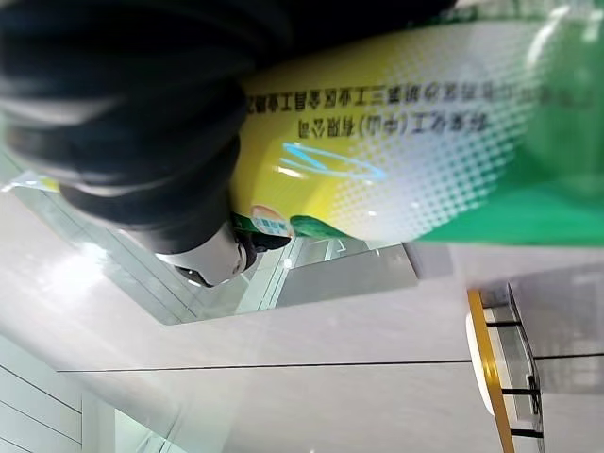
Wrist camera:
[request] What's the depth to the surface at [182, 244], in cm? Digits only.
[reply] 9.3
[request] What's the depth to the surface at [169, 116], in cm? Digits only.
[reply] 6.4
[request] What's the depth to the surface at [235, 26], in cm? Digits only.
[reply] 6.6
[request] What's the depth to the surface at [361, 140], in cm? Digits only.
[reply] 8.3
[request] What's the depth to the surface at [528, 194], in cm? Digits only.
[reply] 6.1
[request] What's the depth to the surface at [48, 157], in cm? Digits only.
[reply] 6.6
